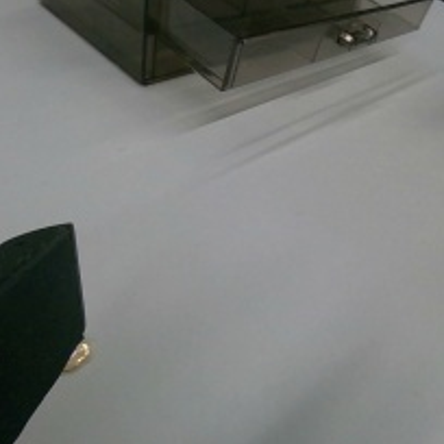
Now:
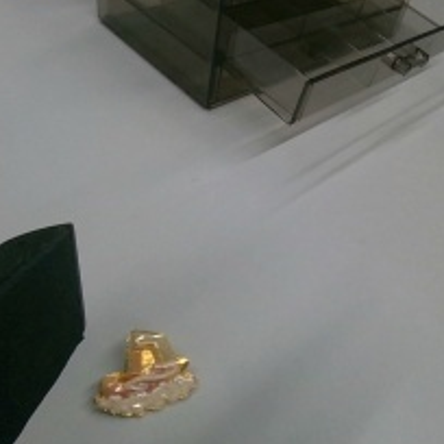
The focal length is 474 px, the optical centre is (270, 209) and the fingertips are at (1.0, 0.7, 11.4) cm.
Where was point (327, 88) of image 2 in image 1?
[263, 54]
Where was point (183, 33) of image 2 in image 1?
[118, 5]
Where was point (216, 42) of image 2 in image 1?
[146, 7]
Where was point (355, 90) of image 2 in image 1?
[298, 64]
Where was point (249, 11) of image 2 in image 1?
out of view
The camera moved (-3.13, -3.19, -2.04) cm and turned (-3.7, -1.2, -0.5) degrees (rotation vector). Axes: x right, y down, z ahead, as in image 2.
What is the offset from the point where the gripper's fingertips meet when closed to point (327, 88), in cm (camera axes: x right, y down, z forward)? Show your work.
Same point in image 1: (263, 54)
Lens distortion: small
With the camera's turn undone = (263, 54) rotated by (3.7, 1.2, 0.5) degrees = (274, 19)
Disparity in y = 19 - 88 = -69 px
Pixels from centre = 19 - 209 = -190 px
Depth = (focal length * move down - pixels from centre * move ahead) / disparity = (474 * (-3.19) - (-190) * (-2.04)) / (-69) = (-1512.06 - 387.6) / (-69) = -1899.66 / (-69) = 27.5 cm
Right of the camera = (x - centre x) * depth / focal length = (327 - 270) * 27.5 / 474 = 3.3 cm
Down from the camera = (y - centre y) * depth / focal length = (88 - 209) * 27.5 / 474 = -7.0 cm
From the fingertips = (right, down, depth) - fingertips = (3.3, -7.0, 27.5) - (1.0, 0.7, 11.4) = (2.3, -7.7, 16.1) cm
If I closed now, would that point be between the fingertips? no
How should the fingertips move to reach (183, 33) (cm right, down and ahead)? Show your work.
Same point in image 1: (118, 5)
Lens distortion: small
With the camera's turn undone = (118, 5) rotated by (3.7, 1.2, 0.5) degrees = (126, -32)
Disparity in y = -32 - 33 = -65 px
Pixels from centre = -32 - 209 = -241 px
Depth = (focal length * move down - pixels from centre * move ahead) / disparity = (474 * (-3.19) - (-241) * (-2.04)) / (-65) = (-1512.06 - 491.64) / (-65) = -2003.7 / (-65) = 30.8 cm
Right of the camera = (x - centre x) * depth / focal length = (183 - 270) * 30.8 / 474 = -5.7 cm
Down from the camera = (y - centre y) * depth / focal length = (33 - 209) * 30.8 / 474 = -11.4 cm
From the fingertips = (right, down, depth) - fingertips = (-5.7, -11.4, 30.8) - (1.0, 0.7, 11.4) = (-6.7, -12.1, 19.4) cm
If I closed now, would that point be between the fingertips? no
